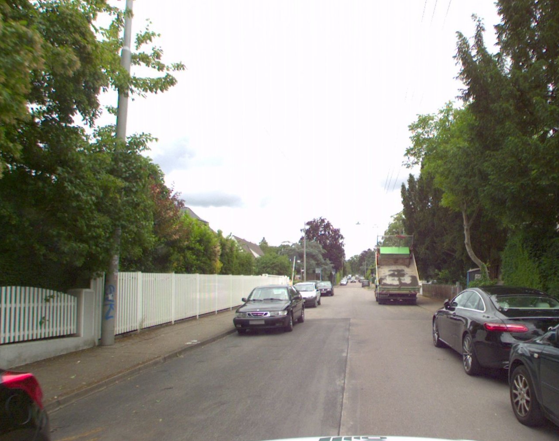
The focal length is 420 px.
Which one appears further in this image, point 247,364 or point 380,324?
point 380,324

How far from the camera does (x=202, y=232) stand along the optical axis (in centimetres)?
1674

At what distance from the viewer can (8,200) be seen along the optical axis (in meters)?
8.96

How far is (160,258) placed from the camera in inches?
554

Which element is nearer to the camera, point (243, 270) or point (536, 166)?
point (536, 166)

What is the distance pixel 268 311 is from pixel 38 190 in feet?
20.6

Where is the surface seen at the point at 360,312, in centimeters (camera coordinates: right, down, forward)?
(377, 418, 1878)

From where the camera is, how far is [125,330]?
11218 millimetres

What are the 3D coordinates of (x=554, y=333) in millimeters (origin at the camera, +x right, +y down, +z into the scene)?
(2503, 996, 3410)

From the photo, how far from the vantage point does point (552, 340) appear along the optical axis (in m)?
3.34

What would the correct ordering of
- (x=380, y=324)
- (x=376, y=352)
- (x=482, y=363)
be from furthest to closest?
(x=380, y=324) → (x=376, y=352) → (x=482, y=363)

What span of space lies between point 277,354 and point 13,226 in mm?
5288

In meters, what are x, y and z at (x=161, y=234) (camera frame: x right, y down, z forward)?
(-3.42, 0.50, 13.43)

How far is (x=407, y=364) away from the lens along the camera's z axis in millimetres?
7086

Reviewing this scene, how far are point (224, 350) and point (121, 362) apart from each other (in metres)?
2.38

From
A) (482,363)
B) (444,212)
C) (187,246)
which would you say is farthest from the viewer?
(444,212)

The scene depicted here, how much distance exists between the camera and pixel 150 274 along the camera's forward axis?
1271cm

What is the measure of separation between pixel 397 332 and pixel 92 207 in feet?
27.0

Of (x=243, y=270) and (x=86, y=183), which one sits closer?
(x=86, y=183)

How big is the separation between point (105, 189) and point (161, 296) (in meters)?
5.15

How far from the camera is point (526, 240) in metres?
12.5

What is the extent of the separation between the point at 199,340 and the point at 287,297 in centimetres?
455

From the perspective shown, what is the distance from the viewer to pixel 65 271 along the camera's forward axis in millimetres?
9715
